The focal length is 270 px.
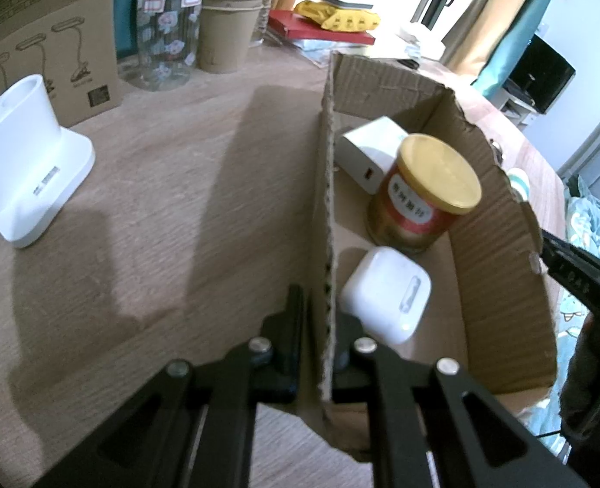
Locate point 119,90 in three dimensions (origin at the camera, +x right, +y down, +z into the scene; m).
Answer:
(-0.173, -0.140, 0.176)

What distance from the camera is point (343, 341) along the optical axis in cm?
8.3

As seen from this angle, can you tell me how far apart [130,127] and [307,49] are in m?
0.273

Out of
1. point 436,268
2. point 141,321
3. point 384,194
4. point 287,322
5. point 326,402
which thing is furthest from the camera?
point 436,268

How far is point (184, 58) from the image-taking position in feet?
0.625

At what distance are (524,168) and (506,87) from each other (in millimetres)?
838

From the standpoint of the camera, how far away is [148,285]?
129 mm

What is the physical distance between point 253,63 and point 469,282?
323 mm

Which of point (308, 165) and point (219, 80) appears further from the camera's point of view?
point (219, 80)

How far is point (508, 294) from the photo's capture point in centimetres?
12.1

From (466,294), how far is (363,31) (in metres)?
0.441

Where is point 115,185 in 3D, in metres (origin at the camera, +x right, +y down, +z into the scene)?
(-0.129, -0.039, 0.150)

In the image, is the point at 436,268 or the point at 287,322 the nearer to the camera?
the point at 287,322

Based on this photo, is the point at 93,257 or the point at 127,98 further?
the point at 127,98

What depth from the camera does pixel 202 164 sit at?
0.176 m

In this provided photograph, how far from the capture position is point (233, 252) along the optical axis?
0.151 metres

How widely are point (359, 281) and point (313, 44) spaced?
0.355 m

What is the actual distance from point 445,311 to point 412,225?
68 mm

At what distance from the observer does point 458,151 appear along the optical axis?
18.1cm

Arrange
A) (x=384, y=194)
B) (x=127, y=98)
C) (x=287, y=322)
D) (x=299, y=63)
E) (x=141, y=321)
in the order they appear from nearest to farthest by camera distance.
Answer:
(x=287, y=322)
(x=141, y=321)
(x=384, y=194)
(x=127, y=98)
(x=299, y=63)

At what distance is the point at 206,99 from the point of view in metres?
0.214

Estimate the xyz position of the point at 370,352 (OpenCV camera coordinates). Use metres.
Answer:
(0.022, 0.034, 0.077)

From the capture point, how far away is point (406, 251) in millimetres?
161
